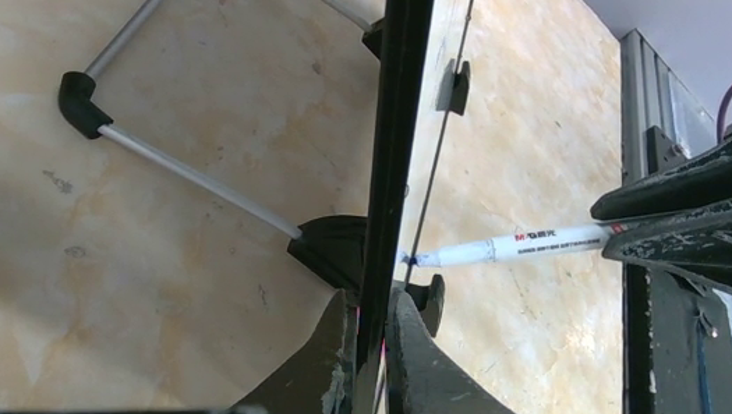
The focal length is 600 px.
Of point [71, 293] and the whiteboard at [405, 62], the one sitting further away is point [71, 293].
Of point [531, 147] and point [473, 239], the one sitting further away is point [531, 147].
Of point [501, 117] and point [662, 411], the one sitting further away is point [501, 117].
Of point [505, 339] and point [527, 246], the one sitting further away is point [505, 339].
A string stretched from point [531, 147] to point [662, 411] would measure 197 mm.
